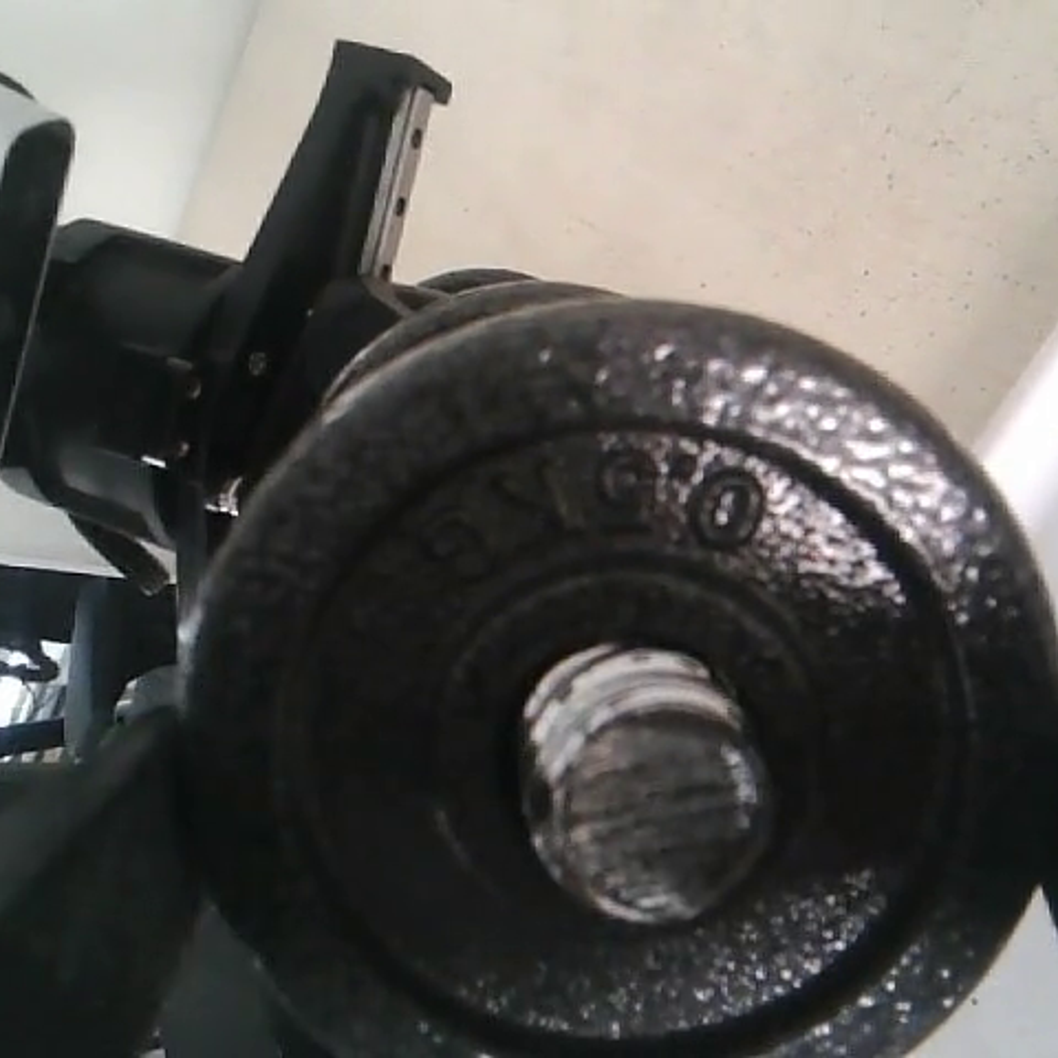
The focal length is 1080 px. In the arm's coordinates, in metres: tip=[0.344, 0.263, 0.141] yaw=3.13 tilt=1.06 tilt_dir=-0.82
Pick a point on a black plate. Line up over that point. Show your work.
Black plate: pixel (847, 549)
Where the gripper would land: (636, 787)
Error right in the picture ≈ 0.033 m
Error up in the picture ≈ 0.020 m
Picture right, in the arm's axes = (cos(yaw), sin(yaw)) = (cos(3.13), sin(3.13)) = (-1.000, 0.012)
Picture up, in the arm's axes = (-sin(yaw), cos(yaw)) = (-0.012, -1.000)
Move = error right × picture right + error up × picture up = 0.033 × (-1.000, 0.012) + 0.020 × (-0.012, -1.000) = (-0.033, -0.020) m
Goal = tip + move = (0.344, 0.263) + (-0.033, -0.020) = (0.311, 0.243) m
Length of the move = √((-0.033)² + (-0.020)²) = 0.039 m
Lined up before the move (within 0.02 m)? 0.039 ≥ 0.02, so no
